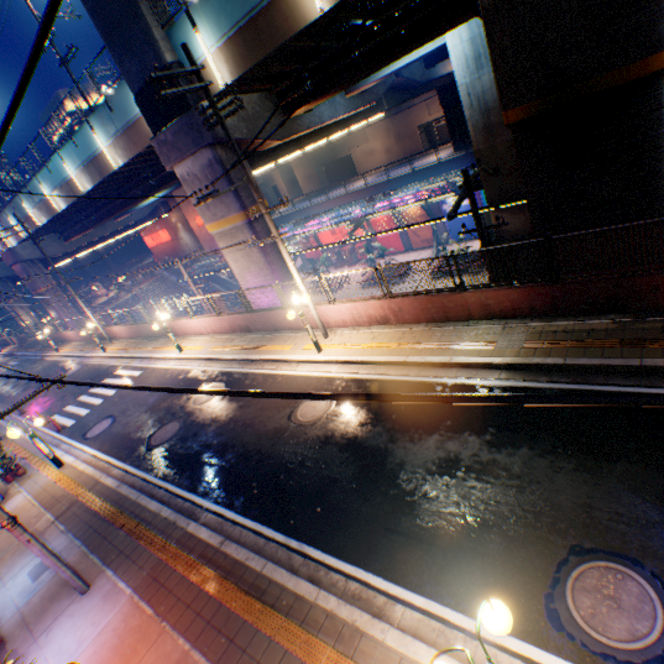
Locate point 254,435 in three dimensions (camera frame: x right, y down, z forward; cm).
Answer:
(-229, 307, 1184)

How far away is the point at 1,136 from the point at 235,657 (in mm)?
7439

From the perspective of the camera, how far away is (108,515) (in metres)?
11.1

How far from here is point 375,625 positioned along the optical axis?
589cm

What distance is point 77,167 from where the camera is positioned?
77.2 ft

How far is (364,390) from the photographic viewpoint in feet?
37.8

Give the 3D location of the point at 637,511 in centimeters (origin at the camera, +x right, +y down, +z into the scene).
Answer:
(459, 269, 587)

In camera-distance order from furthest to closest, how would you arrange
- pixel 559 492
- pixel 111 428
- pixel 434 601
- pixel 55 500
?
pixel 111 428
pixel 55 500
pixel 559 492
pixel 434 601

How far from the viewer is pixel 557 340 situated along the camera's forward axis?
9.51 m

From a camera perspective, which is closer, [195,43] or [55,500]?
[55,500]

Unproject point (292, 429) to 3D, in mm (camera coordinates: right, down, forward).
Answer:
(-1105, 2761, 11308)

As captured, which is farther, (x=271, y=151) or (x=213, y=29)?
(x=271, y=151)

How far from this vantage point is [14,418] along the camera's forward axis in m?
23.8

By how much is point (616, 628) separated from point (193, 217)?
170 feet

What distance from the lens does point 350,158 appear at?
61.7 metres

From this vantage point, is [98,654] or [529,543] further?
[98,654]

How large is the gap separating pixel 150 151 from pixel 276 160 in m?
6.66

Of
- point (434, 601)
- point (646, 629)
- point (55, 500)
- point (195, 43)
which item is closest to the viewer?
point (646, 629)

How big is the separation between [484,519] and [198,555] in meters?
5.87

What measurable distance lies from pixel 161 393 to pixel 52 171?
18189 millimetres

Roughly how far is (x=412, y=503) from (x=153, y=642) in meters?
5.22

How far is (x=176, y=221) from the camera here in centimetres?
5011

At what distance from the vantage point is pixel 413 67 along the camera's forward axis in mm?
27153
